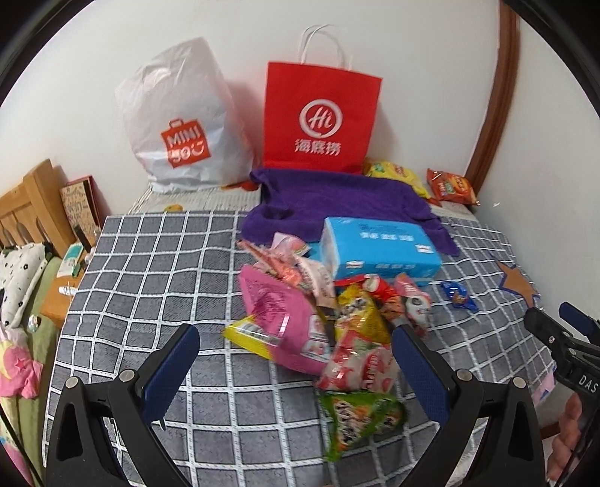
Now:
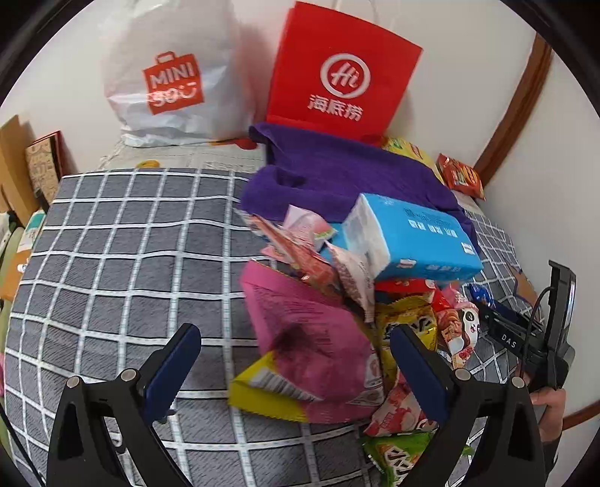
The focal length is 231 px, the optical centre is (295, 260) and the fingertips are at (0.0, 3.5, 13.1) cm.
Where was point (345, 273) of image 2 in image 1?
[306, 274]
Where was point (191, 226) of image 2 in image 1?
[207, 251]
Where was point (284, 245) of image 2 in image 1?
[266, 260]
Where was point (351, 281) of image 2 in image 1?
[309, 279]
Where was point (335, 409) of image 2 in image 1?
[292, 356]
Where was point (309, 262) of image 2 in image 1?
[284, 270]
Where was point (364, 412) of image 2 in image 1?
[316, 366]
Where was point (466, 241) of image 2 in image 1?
[425, 243]
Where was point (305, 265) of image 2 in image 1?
[281, 272]
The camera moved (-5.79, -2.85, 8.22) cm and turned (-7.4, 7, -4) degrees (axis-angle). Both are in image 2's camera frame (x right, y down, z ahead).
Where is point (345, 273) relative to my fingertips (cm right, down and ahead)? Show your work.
Match in image 1: (306, 274)
Lens distortion: small
Without the rotation = (306, 274) rotated by (7.4, -7, 4) degrees = (278, 244)
Disparity in x = 278 - 345 = -67 px
Pixels from centre = 278 - 295 = -17 px
Depth = (focal length * move right - pixels from centre * move ahead) / disparity = (231 * (-5.79) - (-17) * 8.22) / (-67) = (-1337.49 - (-139.74)) / (-67) = -1197.75 / (-67) = 17.9 cm
Right of the camera = (x - centre x) * depth / focal length = (345 - 295) * 17.9 / 231 = 3.9 cm
Down from the camera = (y - centre y) * depth / focal length = (273 - 260) * 17.9 / 231 = 1.0 cm
From the fingertips = (right, down, depth) - fingertips = (3.9, 1.0, 17.9) - (0.0, 3.5, 13.1) = (3.9, -2.5, 4.8) cm
Between the fingers? no
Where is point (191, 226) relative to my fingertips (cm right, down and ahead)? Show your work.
Match in image 1: (207, 251)
Lens distortion: too large to triangulate
Estimated depth ≈ 20.8 cm
Right of the camera ≈ -10.3 cm
Down from the camera ≈ -3.4 cm
From the fingertips = (right, down, depth) - fingertips = (-10.3, -3.4, 20.8) - (0.0, 3.5, 13.1) = (-10.3, -6.9, 7.7) cm
Between the fingers? no
